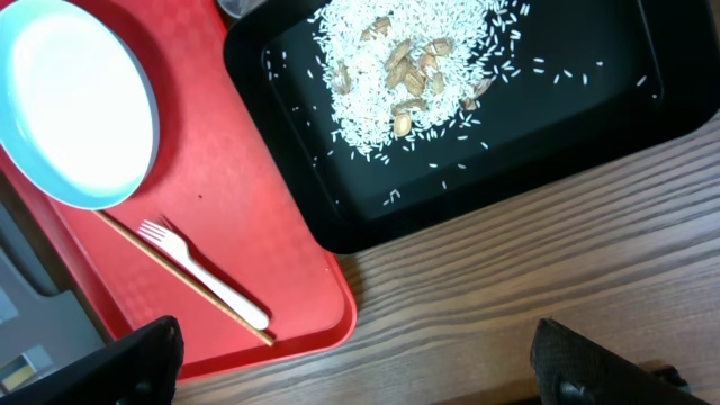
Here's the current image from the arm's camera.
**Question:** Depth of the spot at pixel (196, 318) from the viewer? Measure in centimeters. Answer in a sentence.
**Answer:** Along the camera's viewing axis, the spot at pixel (196, 318) is 39.3 centimeters out.

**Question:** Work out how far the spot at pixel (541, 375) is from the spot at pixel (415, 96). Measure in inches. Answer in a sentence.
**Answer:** The 3D distance between the spot at pixel (541, 375) and the spot at pixel (415, 96) comes to 8.5 inches.

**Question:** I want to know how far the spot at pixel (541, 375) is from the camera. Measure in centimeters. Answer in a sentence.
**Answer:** The estimated depth of the spot at pixel (541, 375) from the camera is 9.0 centimeters.

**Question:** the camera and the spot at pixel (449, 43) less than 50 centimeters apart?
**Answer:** yes

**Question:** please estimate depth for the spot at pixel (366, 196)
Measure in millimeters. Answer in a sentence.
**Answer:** The estimated depth of the spot at pixel (366, 196) from the camera is 305 millimeters.

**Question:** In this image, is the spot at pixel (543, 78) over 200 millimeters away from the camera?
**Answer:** yes

